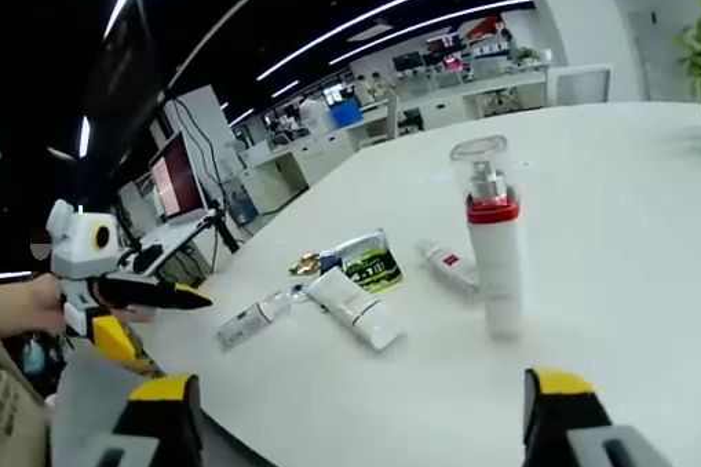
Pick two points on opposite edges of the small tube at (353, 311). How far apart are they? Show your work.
Physical size ≈ 4.4 cm
Endpoints: (343, 324), (368, 293)
Size in pixels = √((368 - 343)² + (324 - 293)²) = 40 px
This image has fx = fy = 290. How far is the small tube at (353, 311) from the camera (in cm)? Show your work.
Depth = focal length × physical size / size in pixels = 290 × 4.4 / 40 = 31.9 cm
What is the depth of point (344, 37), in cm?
481.3
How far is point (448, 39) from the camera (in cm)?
379.7
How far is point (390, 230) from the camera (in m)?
0.492
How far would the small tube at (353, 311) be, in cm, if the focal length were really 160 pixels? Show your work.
Depth = focal length × physical size / size in pixels = 160 × 4.4 / 40 = 17.6 cm
